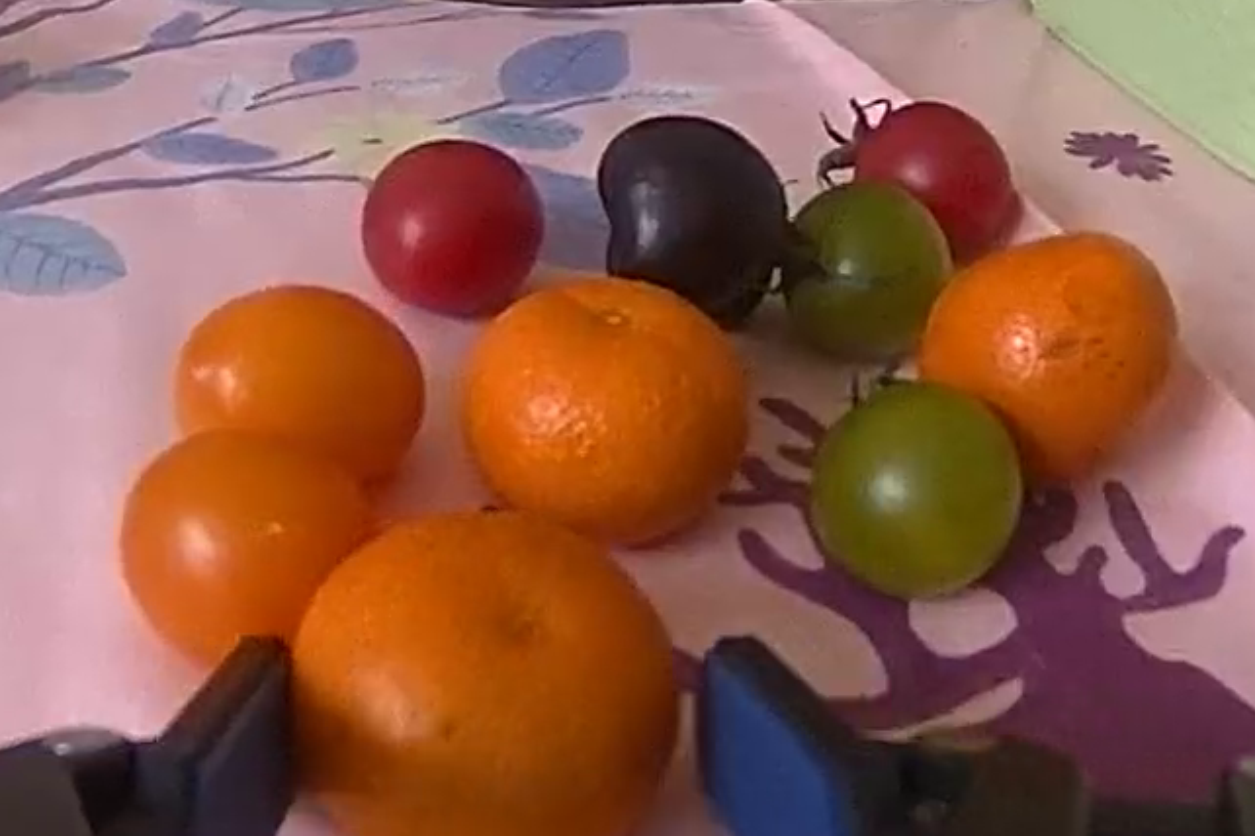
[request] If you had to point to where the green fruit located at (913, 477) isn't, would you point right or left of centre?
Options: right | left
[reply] left
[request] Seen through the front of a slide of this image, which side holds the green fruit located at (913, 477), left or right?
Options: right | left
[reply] right
